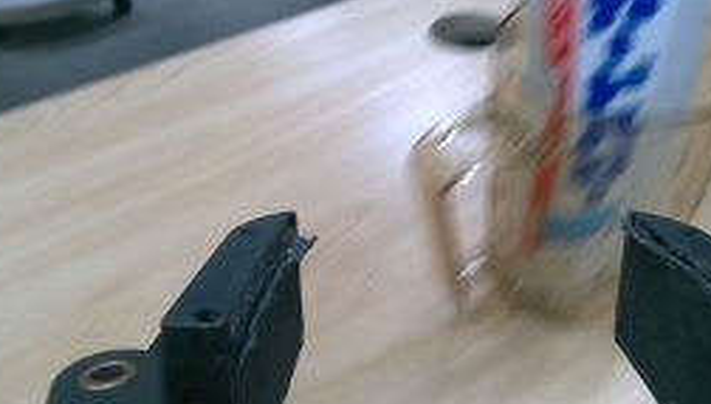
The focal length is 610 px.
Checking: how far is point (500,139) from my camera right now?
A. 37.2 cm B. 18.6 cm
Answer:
B. 18.6 cm
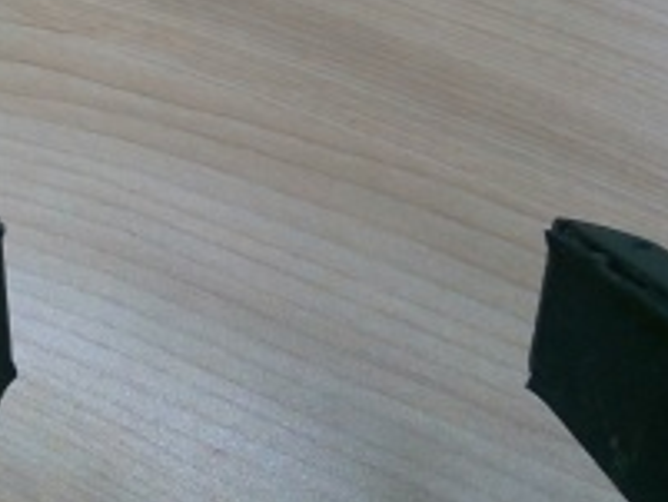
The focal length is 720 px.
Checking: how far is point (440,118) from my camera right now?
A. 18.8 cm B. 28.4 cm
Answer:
A. 18.8 cm
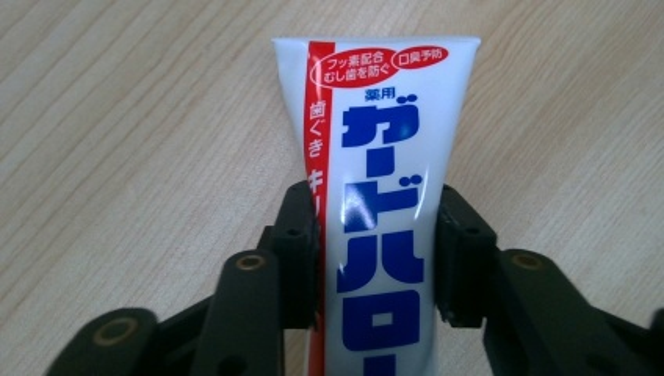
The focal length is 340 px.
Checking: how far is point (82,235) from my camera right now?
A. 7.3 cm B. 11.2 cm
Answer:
B. 11.2 cm
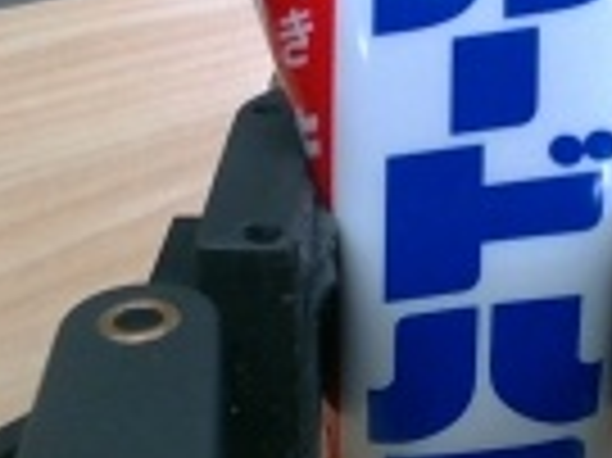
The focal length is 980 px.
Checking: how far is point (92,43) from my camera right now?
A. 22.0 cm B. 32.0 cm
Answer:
B. 32.0 cm
